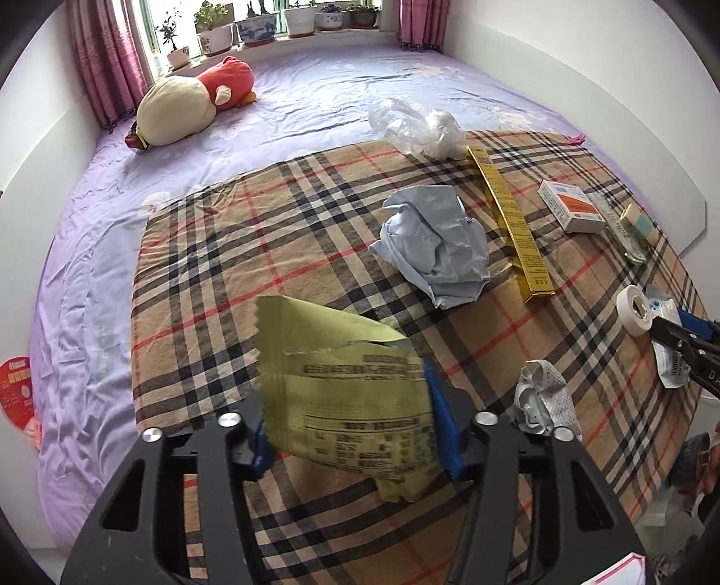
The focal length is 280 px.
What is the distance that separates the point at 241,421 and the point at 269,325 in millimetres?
33

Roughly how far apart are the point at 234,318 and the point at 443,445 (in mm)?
120

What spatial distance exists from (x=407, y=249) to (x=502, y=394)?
0.087 meters

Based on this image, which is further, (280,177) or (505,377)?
(280,177)

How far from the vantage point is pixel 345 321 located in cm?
8.4

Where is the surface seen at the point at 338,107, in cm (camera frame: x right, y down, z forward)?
(-6.8, -63.7, 77.7)

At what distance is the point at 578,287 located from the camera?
0.488ft

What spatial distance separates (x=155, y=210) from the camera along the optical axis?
0.519 meters

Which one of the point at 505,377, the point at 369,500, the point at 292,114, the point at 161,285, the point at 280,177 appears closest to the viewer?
the point at 369,500

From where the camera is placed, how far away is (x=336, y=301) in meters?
0.145

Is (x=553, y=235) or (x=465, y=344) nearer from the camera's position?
(x=465, y=344)

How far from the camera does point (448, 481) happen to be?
0.325ft

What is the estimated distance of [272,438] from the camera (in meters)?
0.072

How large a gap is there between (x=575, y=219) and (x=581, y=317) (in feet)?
0.266

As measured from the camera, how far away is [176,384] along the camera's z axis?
0.120m

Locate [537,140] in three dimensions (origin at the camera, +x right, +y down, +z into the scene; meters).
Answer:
(0.233, -0.202, 0.261)

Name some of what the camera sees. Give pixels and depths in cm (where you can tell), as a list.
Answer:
- plaid blanket [252, 251]: 16.4 cm
- plush toy [194, 107]: 65.2 cm
- crumpled white wad [545, 400]: 9.3 cm
- yellow-green snack wrapper [341, 386]: 7.5 cm
- clear plastic bag [414, 126]

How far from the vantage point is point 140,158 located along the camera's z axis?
0.679 m
